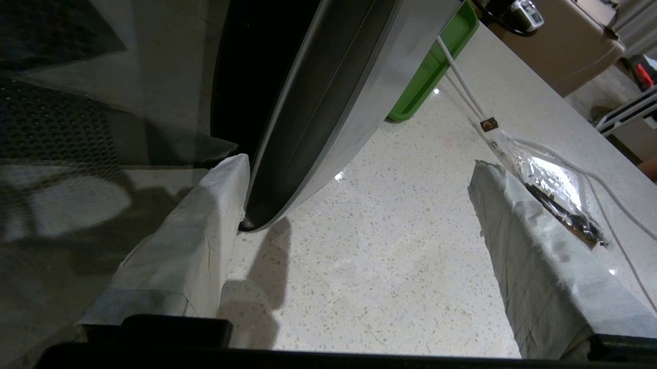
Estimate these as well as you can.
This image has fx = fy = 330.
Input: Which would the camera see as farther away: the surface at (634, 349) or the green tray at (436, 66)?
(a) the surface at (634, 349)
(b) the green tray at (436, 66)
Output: (b) the green tray at (436, 66)
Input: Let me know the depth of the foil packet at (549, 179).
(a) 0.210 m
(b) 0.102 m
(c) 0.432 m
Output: (c) 0.432 m
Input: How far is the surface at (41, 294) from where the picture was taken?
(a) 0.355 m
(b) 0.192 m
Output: (b) 0.192 m
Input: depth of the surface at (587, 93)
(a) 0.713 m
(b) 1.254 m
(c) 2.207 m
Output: (c) 2.207 m
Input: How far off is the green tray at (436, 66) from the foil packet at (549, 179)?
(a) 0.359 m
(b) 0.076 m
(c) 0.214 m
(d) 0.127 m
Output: (c) 0.214 m
